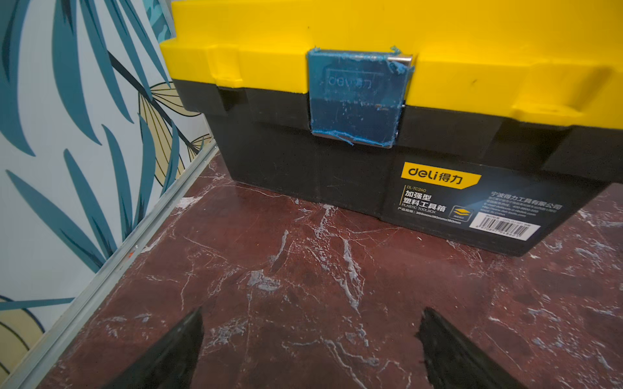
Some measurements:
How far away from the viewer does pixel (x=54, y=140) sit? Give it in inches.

roughly 9.0in

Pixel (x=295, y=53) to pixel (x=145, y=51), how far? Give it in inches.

roughly 12.3in

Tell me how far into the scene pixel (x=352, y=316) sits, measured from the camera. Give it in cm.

roughly 17.5cm

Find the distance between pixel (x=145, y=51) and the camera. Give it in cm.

roughly 32.0cm

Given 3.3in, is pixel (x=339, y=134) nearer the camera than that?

no

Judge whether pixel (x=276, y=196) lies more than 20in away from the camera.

no

